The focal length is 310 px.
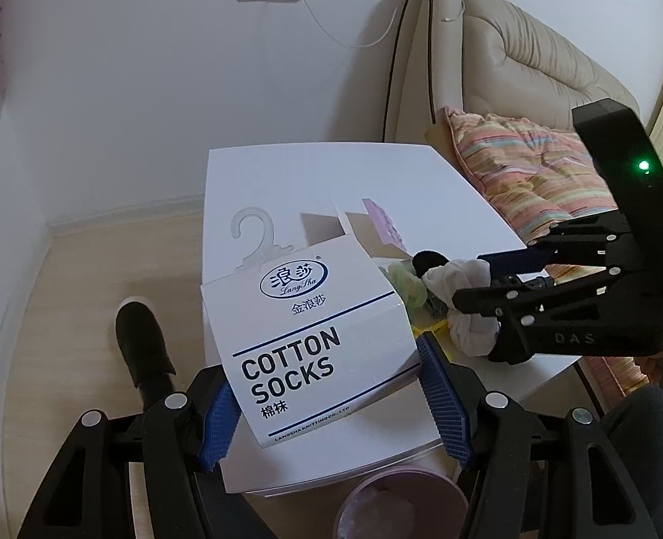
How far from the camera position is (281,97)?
0.821 metres

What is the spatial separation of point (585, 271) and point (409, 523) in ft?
1.860

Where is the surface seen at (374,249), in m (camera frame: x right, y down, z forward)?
(0.039, -0.018, 0.276)

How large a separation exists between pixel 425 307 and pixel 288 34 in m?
0.844

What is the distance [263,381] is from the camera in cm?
9.0

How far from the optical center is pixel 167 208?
0.972 m

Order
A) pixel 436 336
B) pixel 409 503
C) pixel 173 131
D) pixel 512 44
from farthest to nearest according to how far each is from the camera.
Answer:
pixel 173 131, pixel 512 44, pixel 409 503, pixel 436 336

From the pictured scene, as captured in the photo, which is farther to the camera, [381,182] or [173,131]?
[173,131]

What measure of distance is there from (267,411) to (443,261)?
0.689 feet

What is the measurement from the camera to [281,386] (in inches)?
3.60

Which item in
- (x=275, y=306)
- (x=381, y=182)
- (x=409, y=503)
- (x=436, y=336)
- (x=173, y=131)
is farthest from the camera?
(x=173, y=131)

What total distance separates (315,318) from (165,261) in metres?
0.906

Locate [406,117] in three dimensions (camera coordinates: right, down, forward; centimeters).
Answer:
(22.0, -44.7, 82.0)

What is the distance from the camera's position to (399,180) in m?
0.370

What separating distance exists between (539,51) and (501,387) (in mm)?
1009

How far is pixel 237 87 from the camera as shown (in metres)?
0.761

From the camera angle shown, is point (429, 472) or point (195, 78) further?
point (195, 78)

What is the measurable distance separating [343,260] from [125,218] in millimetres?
1122

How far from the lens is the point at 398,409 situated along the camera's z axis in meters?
0.181

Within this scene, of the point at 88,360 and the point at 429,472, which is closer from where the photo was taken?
the point at 429,472

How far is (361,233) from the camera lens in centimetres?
29.1

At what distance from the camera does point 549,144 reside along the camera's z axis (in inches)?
23.91

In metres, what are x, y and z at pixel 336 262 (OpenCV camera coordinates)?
(0.002, -0.002, 0.116)
